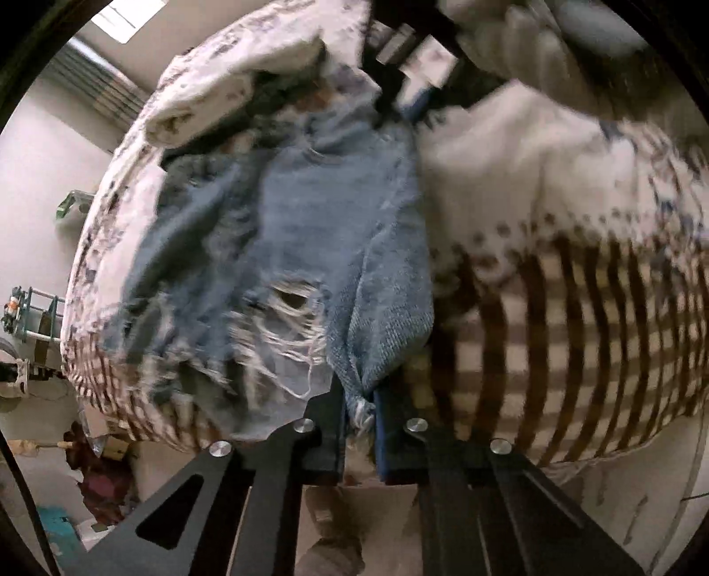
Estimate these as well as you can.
From the look of it, point (313, 80) is 268 mm from the camera.
Measured point to point, point (577, 193) and point (313, 80) are 330 mm apart.
The depth at point (570, 295) is 140 mm.
Point (508, 262) has a depth from the camera of 157 mm.
In this image, the depth of point (577, 193) is roughly 145 mm.
As the crow flies, point (570, 295) to point (205, 109) is 456 mm.
